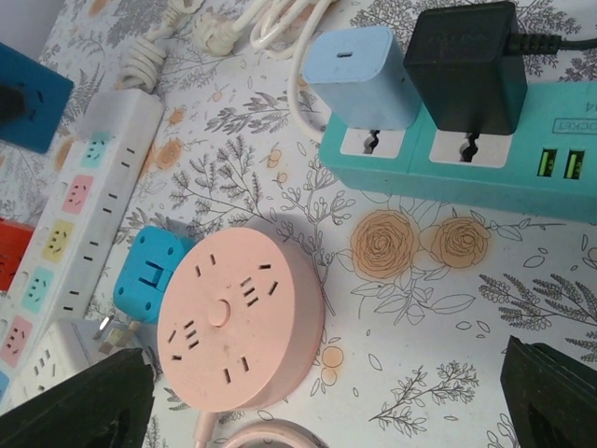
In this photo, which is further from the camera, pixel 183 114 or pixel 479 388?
pixel 183 114

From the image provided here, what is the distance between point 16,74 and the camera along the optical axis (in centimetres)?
28.3

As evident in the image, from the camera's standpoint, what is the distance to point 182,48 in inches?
15.77

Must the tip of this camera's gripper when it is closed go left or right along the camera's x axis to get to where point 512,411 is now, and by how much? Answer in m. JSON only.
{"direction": "right", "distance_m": 0.043}

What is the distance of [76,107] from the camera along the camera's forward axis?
489 millimetres

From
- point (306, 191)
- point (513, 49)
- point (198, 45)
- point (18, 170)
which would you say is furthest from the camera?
point (18, 170)

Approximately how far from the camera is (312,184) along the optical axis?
254 millimetres

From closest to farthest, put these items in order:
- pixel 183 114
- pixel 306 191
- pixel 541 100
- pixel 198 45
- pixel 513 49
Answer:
pixel 513 49
pixel 541 100
pixel 306 191
pixel 198 45
pixel 183 114

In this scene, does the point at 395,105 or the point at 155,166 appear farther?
the point at 155,166

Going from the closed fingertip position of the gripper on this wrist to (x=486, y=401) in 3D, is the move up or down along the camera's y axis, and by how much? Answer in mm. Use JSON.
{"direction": "down", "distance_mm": 41}

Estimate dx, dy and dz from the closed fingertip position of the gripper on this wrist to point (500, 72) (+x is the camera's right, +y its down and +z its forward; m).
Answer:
(0.059, -0.086, 0.035)

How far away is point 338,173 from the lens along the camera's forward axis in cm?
21.9

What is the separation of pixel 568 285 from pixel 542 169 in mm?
51

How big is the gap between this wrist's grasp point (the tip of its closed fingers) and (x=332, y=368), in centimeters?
12.0

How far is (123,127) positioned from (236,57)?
112 millimetres

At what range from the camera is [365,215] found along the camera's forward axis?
0.226 meters

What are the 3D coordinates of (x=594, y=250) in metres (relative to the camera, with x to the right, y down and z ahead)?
(0.124, 0.011, 0.158)

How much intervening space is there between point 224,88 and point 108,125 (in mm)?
109

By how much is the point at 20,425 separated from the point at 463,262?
174 millimetres

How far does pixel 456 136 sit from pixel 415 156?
20mm

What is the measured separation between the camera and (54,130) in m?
0.306

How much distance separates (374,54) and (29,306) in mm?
334

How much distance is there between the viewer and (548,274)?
165 mm

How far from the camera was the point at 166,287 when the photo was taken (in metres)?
0.255

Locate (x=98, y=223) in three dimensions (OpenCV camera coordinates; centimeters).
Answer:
(-16.4, 0.0, 34.1)

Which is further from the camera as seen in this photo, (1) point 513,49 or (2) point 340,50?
(2) point 340,50

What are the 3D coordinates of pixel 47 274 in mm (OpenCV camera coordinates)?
(-204, 41, 338)
